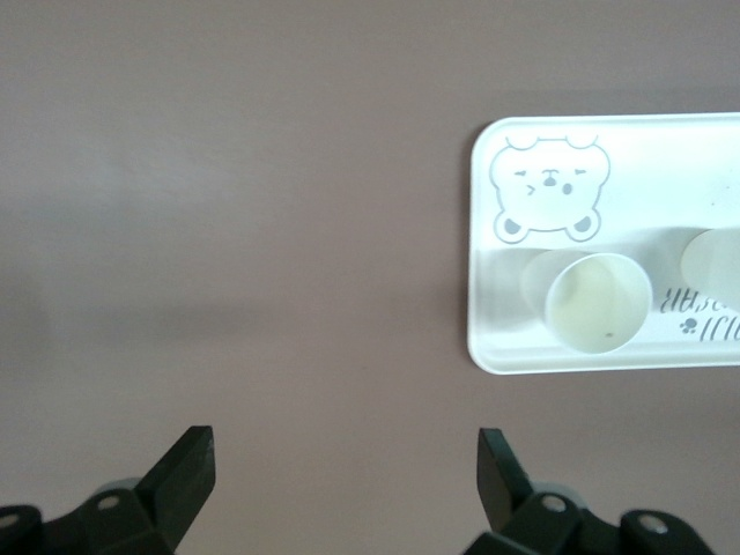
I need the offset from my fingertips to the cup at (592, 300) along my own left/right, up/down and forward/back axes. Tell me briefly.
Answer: Shift 201mm right, 27mm up and 228mm forward.
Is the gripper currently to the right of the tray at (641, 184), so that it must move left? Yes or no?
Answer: No.
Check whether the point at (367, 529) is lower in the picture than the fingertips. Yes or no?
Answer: Yes.
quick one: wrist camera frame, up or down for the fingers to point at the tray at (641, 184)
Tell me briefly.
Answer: In the picture, up.
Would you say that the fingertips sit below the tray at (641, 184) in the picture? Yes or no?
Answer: Yes.
